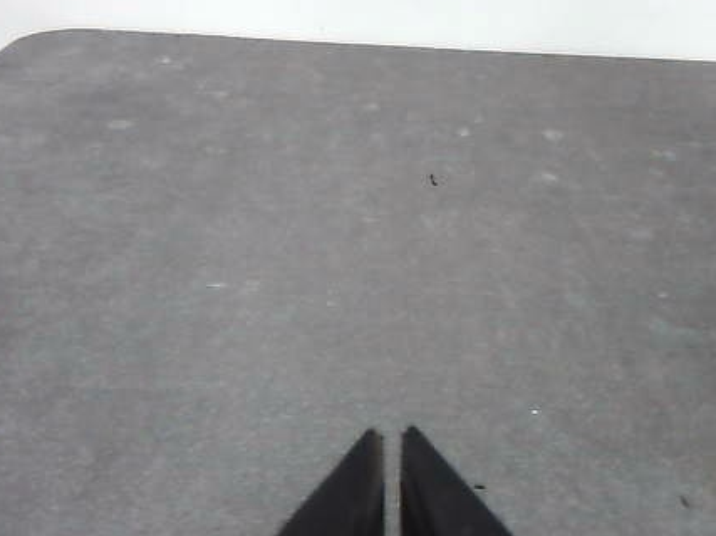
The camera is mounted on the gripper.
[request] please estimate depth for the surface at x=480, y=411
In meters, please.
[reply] Approximately 0.299 meters
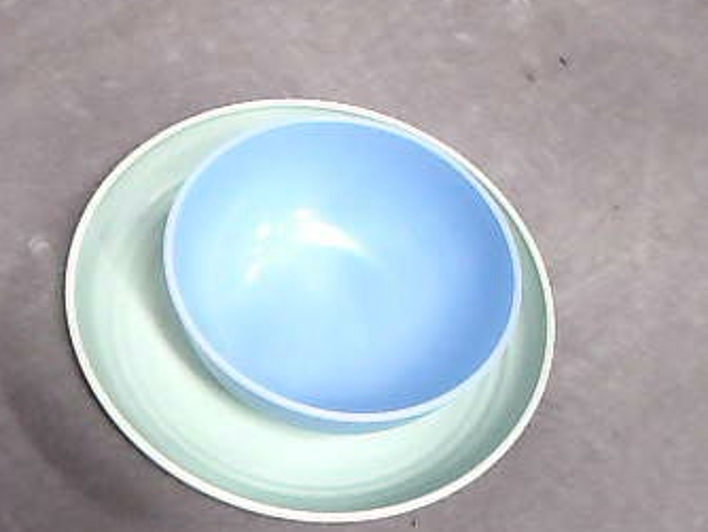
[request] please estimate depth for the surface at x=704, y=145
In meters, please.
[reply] Approximately 0.512 meters
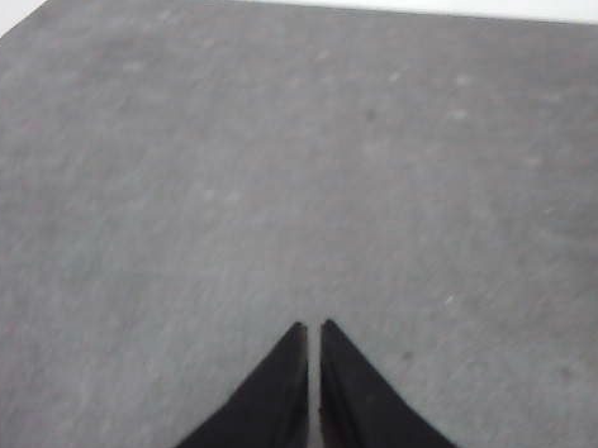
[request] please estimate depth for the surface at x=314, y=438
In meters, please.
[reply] Approximately 0.238 meters
